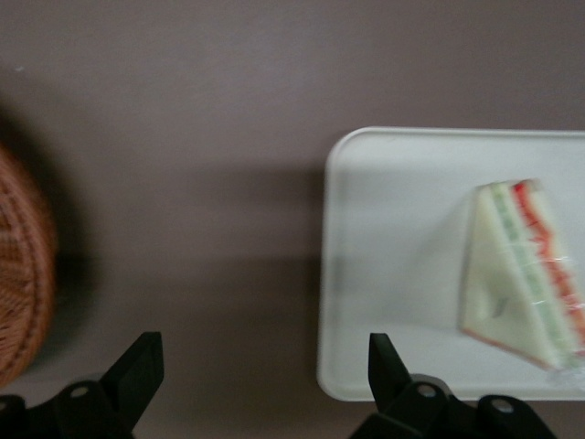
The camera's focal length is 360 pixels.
Question: Estimate the left/right move needed to align the gripper with the sandwich at pixel x=521, y=275.
Options: 18.1 cm to the right | 18.1 cm to the left
Answer: 18.1 cm to the right

Question: Suppose you drive the end effector forward by 6 cm. Would you still come up short of the sandwich at pixel x=521, y=275?
Options: No | Yes
Answer: Yes

